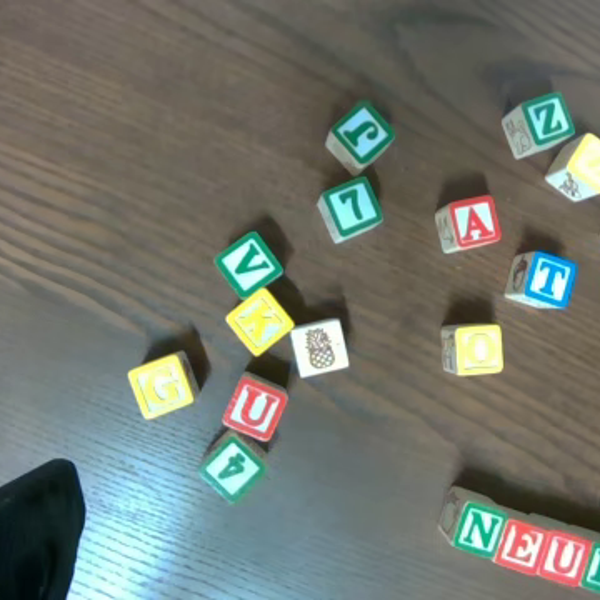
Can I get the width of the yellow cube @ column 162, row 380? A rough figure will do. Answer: 3 cm.
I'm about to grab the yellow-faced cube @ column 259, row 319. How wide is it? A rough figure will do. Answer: 3 cm.
